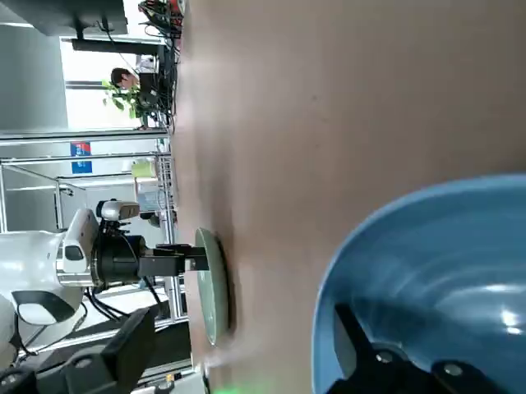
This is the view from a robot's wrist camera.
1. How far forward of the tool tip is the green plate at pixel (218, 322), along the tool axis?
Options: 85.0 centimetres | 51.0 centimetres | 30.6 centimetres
30.6 centimetres
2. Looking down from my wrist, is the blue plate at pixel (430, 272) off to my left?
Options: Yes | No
No
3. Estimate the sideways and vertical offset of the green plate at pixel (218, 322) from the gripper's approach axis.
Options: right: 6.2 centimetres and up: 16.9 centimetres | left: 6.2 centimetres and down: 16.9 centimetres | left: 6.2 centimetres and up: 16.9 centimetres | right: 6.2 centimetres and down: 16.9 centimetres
left: 6.2 centimetres and down: 16.9 centimetres
